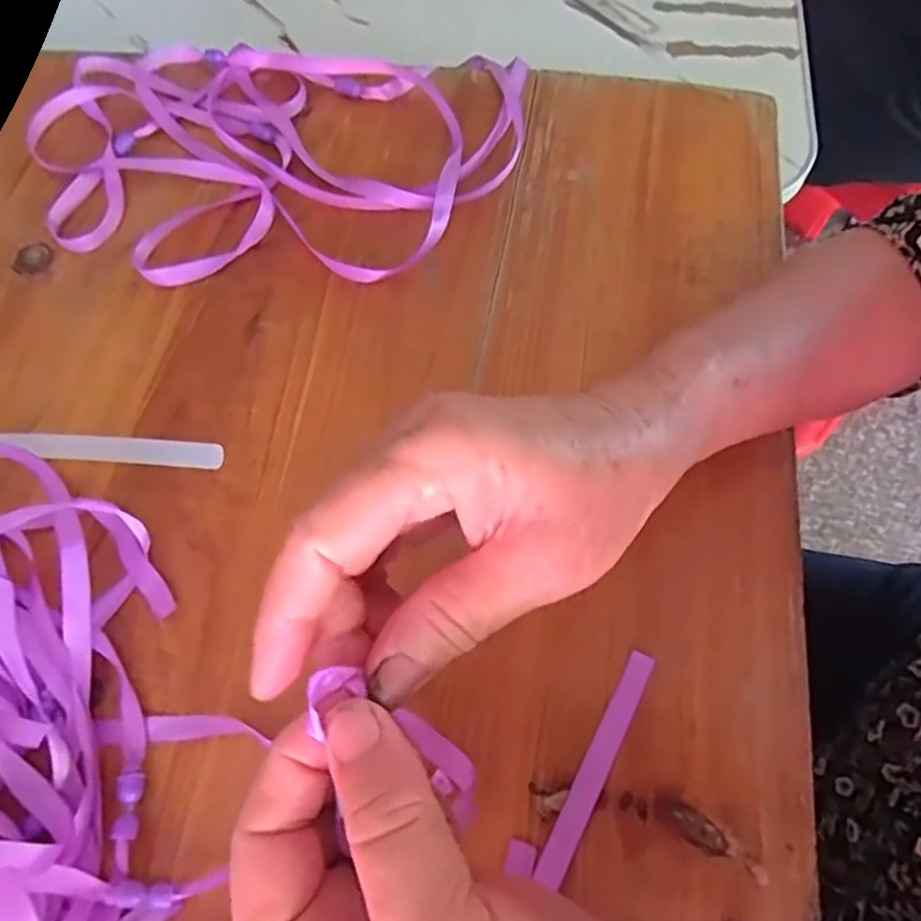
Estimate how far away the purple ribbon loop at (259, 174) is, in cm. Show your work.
Edge pixels: (29, 151), (525, 136)
Actual span ≈ 28.3 cm
Span in the image = √((525 - 29)² + (151 - 136)²) = 496 px
Focal length ≈ 680 px
Distance from the camera = focal length × actual span / span in the image = 680 × 28.3 / 496 = 38.8 cm
